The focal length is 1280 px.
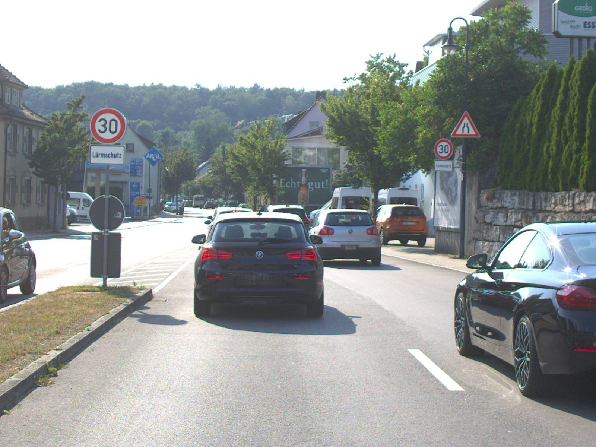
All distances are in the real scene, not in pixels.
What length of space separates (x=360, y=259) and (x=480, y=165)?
6678 millimetres

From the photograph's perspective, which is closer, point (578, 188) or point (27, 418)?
point (27, 418)

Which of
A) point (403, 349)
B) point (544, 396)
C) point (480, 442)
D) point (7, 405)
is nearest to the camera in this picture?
point (480, 442)

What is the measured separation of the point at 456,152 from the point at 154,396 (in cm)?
2760

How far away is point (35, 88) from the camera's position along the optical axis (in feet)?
253

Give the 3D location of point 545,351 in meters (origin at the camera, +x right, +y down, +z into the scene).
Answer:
(1.86, 0.96, 9.64)

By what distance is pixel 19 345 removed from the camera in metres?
12.3

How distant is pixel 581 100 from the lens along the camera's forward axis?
101ft

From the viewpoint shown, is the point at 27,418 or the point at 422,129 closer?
the point at 27,418

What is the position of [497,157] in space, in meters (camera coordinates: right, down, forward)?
(5.82, -1.92, 37.30)

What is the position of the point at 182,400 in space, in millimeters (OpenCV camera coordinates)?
(-912, 1385, 10054)

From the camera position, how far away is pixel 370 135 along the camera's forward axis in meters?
48.5

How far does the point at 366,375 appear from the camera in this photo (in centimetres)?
1178

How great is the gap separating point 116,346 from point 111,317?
2381 millimetres

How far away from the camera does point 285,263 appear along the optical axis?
1642cm

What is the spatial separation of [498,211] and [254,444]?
28.1 metres

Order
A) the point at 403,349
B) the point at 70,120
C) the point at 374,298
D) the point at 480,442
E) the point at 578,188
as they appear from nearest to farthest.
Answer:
the point at 480,442
the point at 403,349
the point at 374,298
the point at 578,188
the point at 70,120

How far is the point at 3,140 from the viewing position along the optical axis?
70811mm

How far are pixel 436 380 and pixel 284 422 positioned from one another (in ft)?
8.87

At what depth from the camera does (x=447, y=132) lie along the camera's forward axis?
131ft

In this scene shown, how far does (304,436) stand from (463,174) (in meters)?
31.9

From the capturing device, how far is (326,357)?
13.0 m

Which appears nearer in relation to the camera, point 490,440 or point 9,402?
point 490,440
